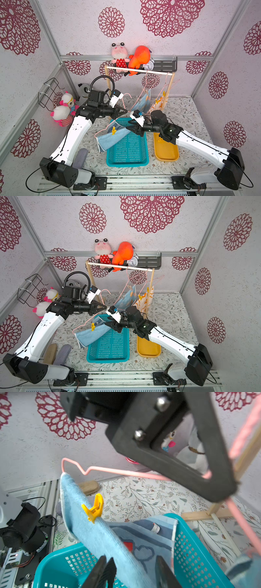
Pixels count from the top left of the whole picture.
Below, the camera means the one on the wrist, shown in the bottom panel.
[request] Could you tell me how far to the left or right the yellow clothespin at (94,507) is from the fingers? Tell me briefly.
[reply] It's 48 millimetres to the left.
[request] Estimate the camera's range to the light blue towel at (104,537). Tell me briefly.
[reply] Roughly 163 millimetres.
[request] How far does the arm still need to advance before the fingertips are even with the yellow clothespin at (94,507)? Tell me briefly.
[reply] That'd be 72 millimetres.
